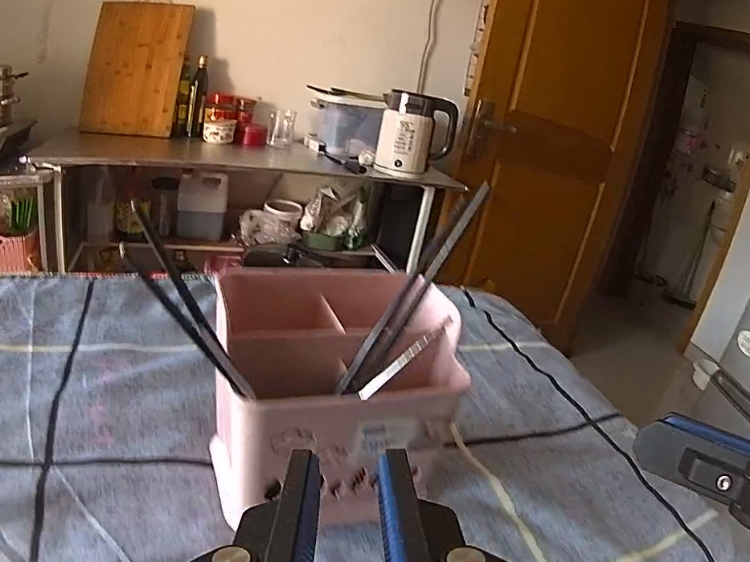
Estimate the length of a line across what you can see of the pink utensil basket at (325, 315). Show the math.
Physical span ≈ 17.1 cm
Edge pixels: (340, 270), (340, 522)
Span in the image = 522 − 270 = 252 px
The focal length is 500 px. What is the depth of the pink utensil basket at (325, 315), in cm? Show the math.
Distance from the camera = focal length × physical span ÷ span in the image = 500 × 17.1 ÷ 252 = 33.9 cm
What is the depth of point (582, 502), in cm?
36.2
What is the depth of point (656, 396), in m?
2.03
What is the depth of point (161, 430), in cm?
35.8
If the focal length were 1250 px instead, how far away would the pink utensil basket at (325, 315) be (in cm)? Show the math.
Distance from the camera = focal length × physical span ÷ span in the image = 1250 × 17.1 ÷ 252 = 84.8 cm
